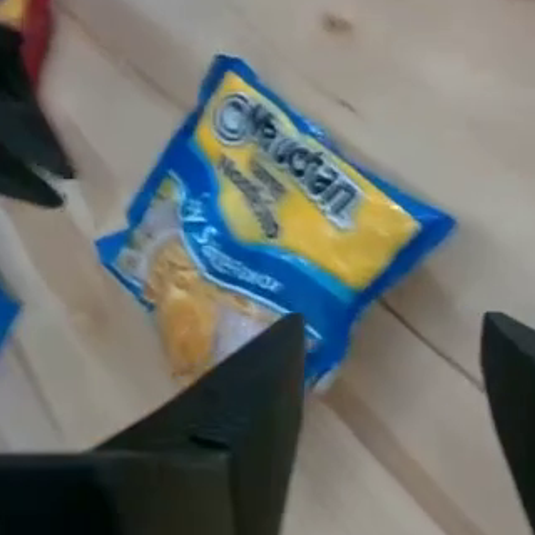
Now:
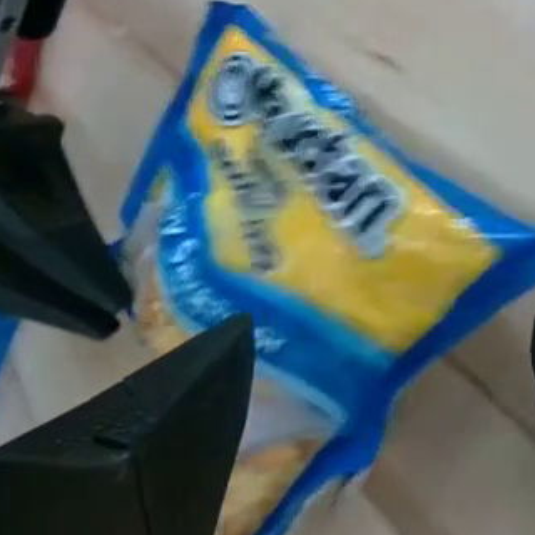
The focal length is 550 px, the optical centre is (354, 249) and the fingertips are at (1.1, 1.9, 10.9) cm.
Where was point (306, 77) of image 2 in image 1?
[290, 113]
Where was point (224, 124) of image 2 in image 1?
[228, 143]
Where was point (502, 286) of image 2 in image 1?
[422, 246]
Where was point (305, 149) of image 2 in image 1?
[296, 161]
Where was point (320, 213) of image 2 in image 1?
[308, 201]
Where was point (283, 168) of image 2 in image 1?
[280, 174]
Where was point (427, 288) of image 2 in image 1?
[377, 249]
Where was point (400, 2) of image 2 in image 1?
[357, 65]
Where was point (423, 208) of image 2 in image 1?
[374, 200]
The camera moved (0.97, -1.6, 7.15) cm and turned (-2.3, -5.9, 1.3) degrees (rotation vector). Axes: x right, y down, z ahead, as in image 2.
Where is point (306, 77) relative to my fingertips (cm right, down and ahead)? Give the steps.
Same point in image 1: (290, 113)
Lens distortion: small
Corrected for the turn = (290, 113) rotated by (2.3, 5.9, -1.3) degrees = (343, 91)
Parallax in x = 343 - 306 = 37 px
Pixels from centre = 343 - 354 = -11 px
Depth = (focal length · move right - pixels from centre · move ahead) / parallax = (550 · 0.97 - (-11) · 7.15) / 37 = (533.5 - (-78.65)) / 37 = 612.15 / 37 = 16.5 cm
Right of the camera = (x - centre x) · depth / focal length = (306 - 354) · 16.5 / 550 = -1.4 cm
Down from the camera = (y - centre y) · depth / focal length = (77 - 249) · 16.5 / 550 = -5.2 cm
Offset = (right, down, depth) - fingertips = (-1.4, -5.2, 16.5) - (1.1, 1.9, 10.9) = (-2.5, -7.1, 5.6) cm
Between the fingers? no
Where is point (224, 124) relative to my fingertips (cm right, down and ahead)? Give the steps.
Same point in image 1: (228, 143)
Lens distortion: small
Corrected for the turn = (228, 143) rotated by (2.3, 5.9, -1.3) degrees = (283, 124)
Parallax in x = 283 - 224 = 59 px
Pixels from centre = 283 - 354 = -71 px
Depth = (focal length · move right - pixels from centre · move ahead) / parallax = (550 · 0.97 - (-71) · 7.15) / 59 = (533.5 - (-507.65)) / 59 = 1041.15 / 59 = 17.6 cm
Right of the camera = (x - centre x) · depth / focal length = (224 - 354) · 17.6 / 550 = -4.2 cm
Down from the camera = (y - centre y) · depth / focal length = (124 - 249) · 17.6 / 550 = -4.0 cm
Offset = (right, down, depth) - fingertips = (-4.2, -4.0, 17.6) - (1.1, 1.9, 10.9) = (-5.3, -5.9, 6.7) cm
Between the fingers? no
